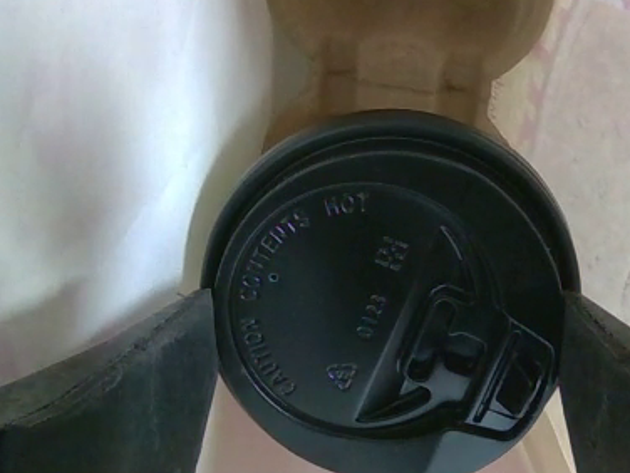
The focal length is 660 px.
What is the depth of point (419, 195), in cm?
13.6
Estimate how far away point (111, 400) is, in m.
0.093
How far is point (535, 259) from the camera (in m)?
0.138
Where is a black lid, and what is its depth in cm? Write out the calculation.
Position in the image: (389, 259)
Opposite edges: (209, 255), (560, 335)
Apparent size = √((560 − 209)² + (335 − 255)²) = 360 px
True size ≈ 7.8 cm
Distance = focal length × true size / apparent size = 660 × 7.8 / 360 = 14.3 cm
